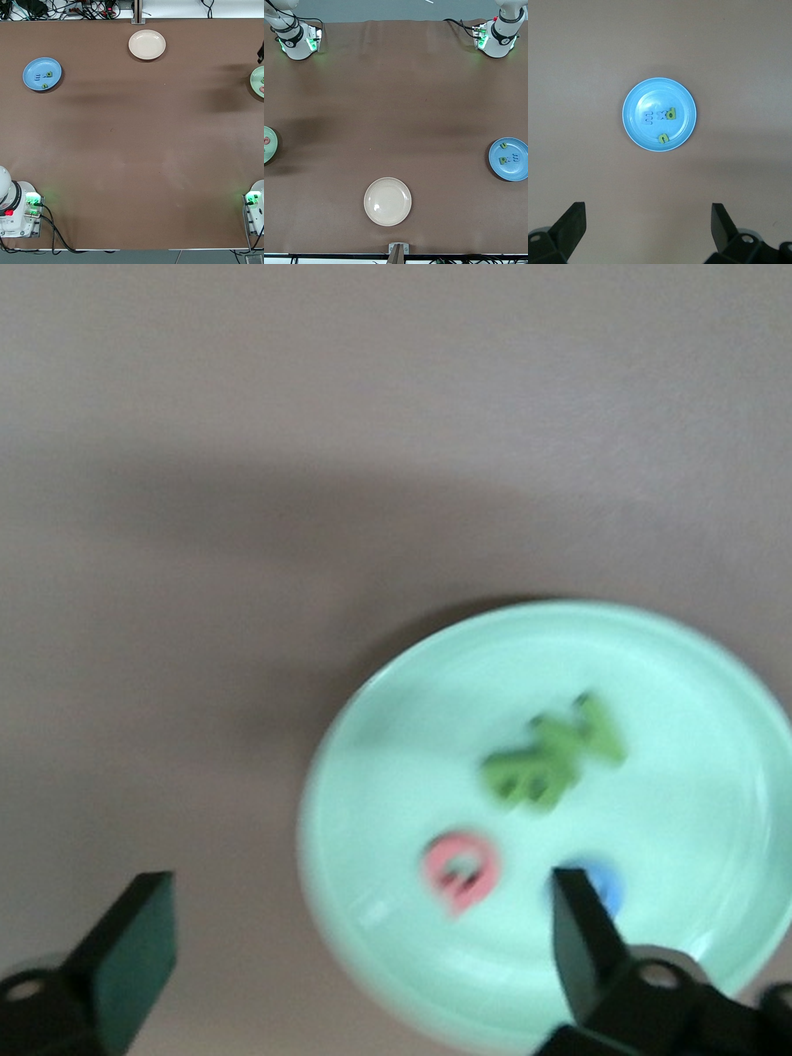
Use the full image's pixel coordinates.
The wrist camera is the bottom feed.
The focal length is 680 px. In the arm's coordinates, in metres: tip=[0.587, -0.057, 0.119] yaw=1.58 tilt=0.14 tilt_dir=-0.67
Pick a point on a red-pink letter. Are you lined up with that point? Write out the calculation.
Red-pink letter: at (457, 870)
Going straight down, the gripper lands at: (403, 717)
Offset right in the picture ≈ 0.022 m
Offset up in the picture ≈ -0.071 m
Picture right, in the arm's axes = (cos(yaw), sin(yaw)) = (cos(1.58), sin(1.58)) = (-0.009, 1.000)
Picture up, in the arm's axes = (-sin(yaw), cos(yaw)) = (-1.000, -0.009)
Move = offset right × picture right + offset up × picture up = 0.022 × (-0.009, 1.000) + (-0.071) × (-1.000, -0.009) = (0.071, 0.023) m
Goal = tip + move = (0.587, -0.057) + (0.071, 0.023) = (0.658, -0.034) m
Distance to move = √(0.071² + 0.023²) = 0.075 m
Lined up (within 0.02 m)? 0.075 ≥ 0.02, so no
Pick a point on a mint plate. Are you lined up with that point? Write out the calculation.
Mint plate: at (702, 741)
Going straight down, the gripper lands at: (403, 717)
Offset right in the picture ≈ 0.123 m
Offset up in the picture ≈ -0.009 m
Picture right, in the arm's axes = (cos(yaw), sin(yaw)) = (cos(1.58), sin(1.58)) = (-0.009, 1.000)
Picture up, in the arm's axes = (-sin(yaw), cos(yaw)) = (-1.000, -0.009)
Move = offset right × picture right + offset up × picture up = 0.123 × (-0.009, 1.000) + (-0.009) × (-1.000, -0.009) = (0.008, 0.123) m
Goal = tip + move = (0.587, -0.057) + (0.008, 0.123) = (0.595, 0.066) m
Distance to move = √(0.008² + 0.123²) = 0.123 m
Lined up (within 0.02 m)? 0.123 ≥ 0.02, so no
